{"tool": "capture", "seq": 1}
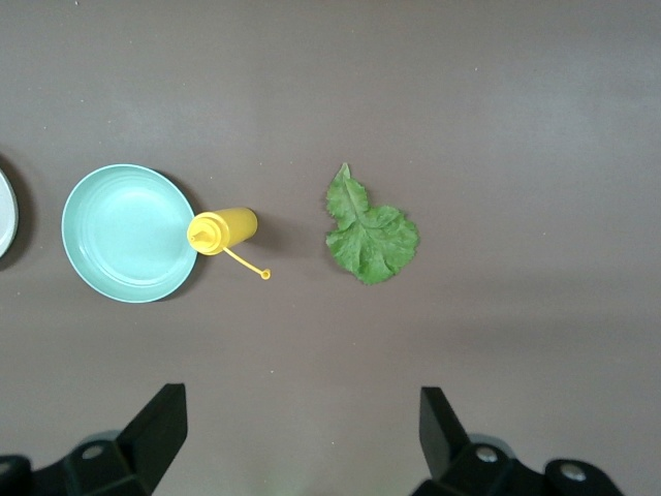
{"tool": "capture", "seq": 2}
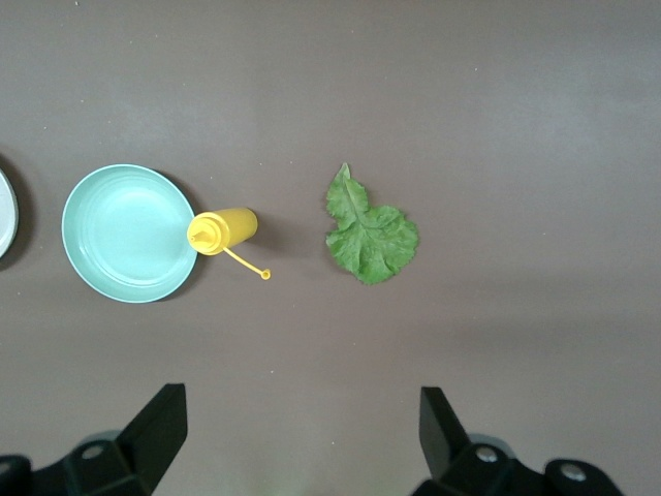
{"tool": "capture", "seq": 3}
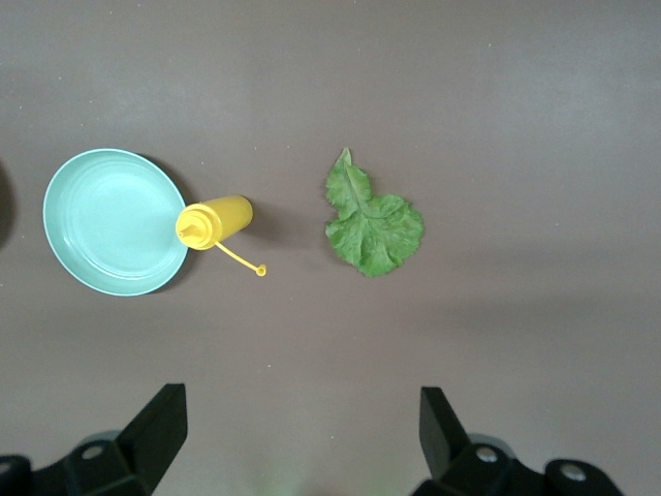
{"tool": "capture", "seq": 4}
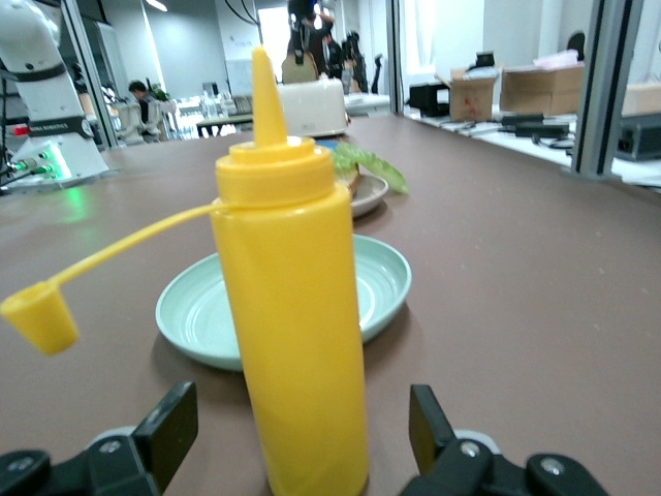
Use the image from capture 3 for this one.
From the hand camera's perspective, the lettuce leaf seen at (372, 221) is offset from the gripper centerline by 5 cm up.
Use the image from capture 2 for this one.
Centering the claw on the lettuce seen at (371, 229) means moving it 7 cm to the right and 4 cm up.
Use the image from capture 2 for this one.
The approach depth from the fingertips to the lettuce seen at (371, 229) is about 41 cm.
